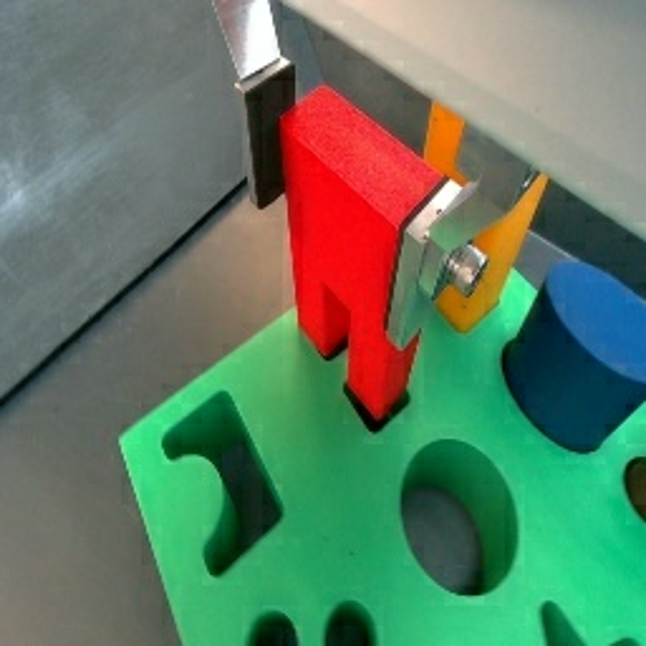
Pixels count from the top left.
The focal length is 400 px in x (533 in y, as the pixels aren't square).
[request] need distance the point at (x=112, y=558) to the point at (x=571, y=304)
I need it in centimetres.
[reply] 25.3 cm
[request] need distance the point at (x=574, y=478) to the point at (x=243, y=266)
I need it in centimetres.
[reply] 23.8 cm
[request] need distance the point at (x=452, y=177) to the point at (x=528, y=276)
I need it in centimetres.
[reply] 15.6 cm
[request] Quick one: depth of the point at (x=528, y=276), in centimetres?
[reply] 30.0 cm
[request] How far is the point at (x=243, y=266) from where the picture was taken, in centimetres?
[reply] 31.4 cm
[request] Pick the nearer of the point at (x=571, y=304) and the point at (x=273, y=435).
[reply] the point at (x=571, y=304)
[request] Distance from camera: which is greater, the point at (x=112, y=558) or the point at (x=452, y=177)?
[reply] the point at (x=112, y=558)
